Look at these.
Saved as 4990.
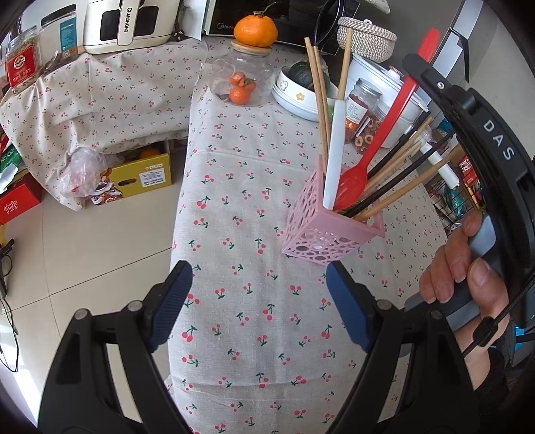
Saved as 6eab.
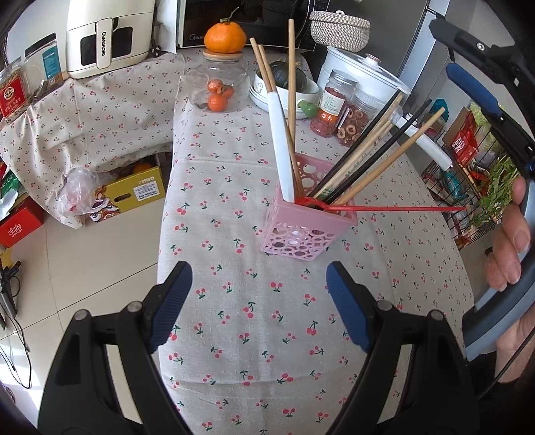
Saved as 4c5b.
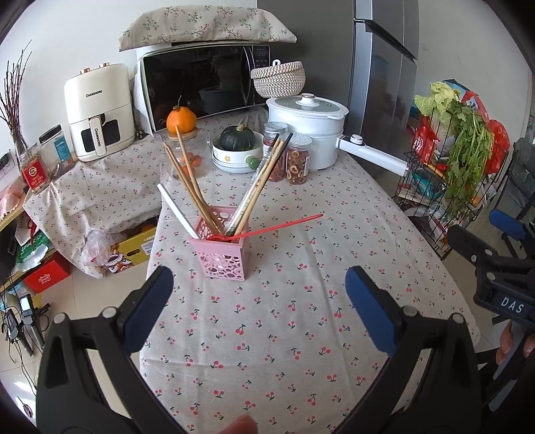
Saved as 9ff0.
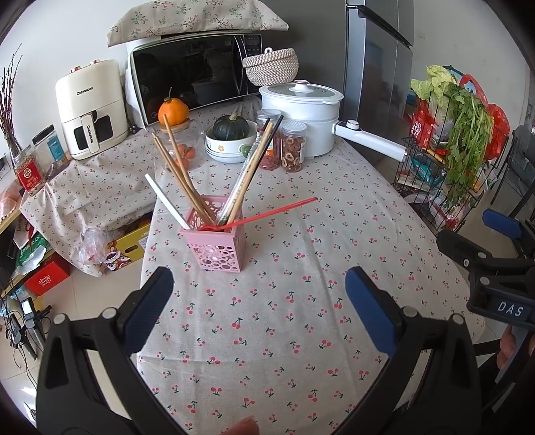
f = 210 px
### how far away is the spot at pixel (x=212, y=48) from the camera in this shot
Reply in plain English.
About 486 mm.

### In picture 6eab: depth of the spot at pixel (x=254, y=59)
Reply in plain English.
Somewhere near 503 mm.

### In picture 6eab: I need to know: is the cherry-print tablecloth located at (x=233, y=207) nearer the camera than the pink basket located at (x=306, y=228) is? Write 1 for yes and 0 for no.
0

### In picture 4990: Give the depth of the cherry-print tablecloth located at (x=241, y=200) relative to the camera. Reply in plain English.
It's roughly 263 mm from the lens.

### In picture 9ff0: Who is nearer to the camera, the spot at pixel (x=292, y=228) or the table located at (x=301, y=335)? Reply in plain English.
The closer one is the table located at (x=301, y=335).

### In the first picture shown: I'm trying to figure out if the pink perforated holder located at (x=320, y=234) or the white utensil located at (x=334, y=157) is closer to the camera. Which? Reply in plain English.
The white utensil is nearer.

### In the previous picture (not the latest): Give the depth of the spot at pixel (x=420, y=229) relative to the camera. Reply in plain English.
That's 514 mm.

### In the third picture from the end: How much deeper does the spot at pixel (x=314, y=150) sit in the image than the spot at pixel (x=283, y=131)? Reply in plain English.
258 mm, approximately.

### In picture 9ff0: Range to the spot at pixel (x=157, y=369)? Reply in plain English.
Approximately 194 mm.

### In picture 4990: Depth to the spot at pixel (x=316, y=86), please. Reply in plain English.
Looks like 147 mm.

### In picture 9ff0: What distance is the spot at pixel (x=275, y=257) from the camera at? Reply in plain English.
Maybe 339 mm.

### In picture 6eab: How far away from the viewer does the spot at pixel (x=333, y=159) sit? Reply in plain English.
About 376 mm from the camera.

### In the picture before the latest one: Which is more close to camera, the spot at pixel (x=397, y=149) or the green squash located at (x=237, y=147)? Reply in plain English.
I'd say the green squash located at (x=237, y=147).

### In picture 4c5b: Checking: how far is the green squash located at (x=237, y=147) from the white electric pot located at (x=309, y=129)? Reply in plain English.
~192 mm

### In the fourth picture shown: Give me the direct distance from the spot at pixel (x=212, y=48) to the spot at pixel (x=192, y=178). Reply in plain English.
That's roughly 424 mm.

